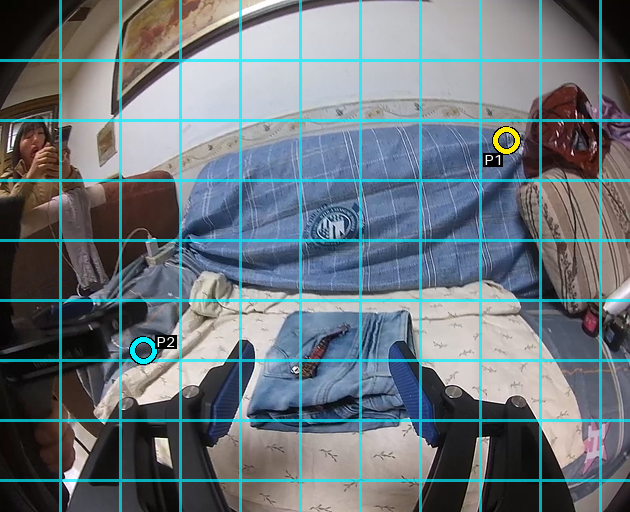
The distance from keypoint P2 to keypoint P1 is 109.3 cm.
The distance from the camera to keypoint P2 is 42.0 cm.
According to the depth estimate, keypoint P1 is 45.6 cm from the camera.
